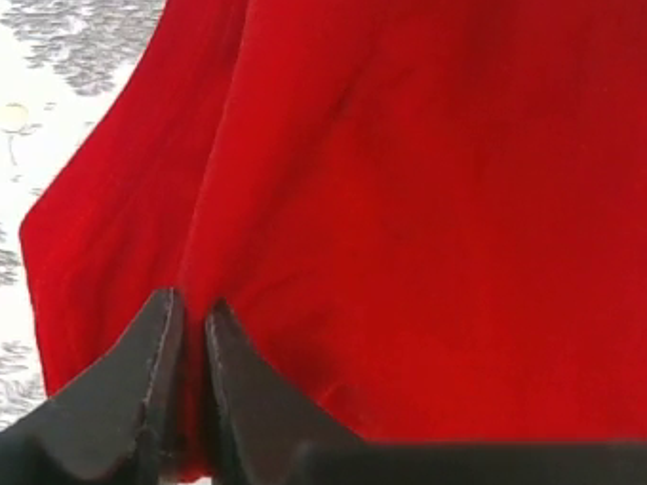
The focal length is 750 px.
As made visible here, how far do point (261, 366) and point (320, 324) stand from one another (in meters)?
0.089

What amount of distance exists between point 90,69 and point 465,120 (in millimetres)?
110

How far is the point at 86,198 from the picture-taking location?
0.197m

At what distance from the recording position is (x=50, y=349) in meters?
0.197

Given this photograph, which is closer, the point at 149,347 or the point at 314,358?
the point at 149,347

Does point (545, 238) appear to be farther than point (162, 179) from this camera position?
Yes

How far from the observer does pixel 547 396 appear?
0.211 metres

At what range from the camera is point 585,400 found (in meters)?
0.211

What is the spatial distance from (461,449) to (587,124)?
20.6 cm

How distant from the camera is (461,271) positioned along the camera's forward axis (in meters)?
0.211

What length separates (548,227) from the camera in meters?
0.220

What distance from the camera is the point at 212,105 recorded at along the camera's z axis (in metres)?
0.197

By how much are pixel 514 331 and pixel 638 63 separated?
0.085 m

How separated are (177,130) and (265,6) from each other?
0.040 meters

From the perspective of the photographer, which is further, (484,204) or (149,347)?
(484,204)

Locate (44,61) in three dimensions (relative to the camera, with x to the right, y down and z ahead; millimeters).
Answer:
(-84, -55, 214)

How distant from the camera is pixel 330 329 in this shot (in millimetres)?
193

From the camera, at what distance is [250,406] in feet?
0.293

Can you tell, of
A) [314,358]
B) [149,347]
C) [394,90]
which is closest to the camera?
[149,347]

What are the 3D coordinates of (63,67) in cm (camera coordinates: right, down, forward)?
(-7.8, -5.3, 21.5)

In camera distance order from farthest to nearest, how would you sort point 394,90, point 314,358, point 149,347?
point 394,90
point 314,358
point 149,347

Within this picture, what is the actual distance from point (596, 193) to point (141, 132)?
12.7 cm

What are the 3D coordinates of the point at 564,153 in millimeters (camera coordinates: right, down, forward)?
(67, -25, 223)
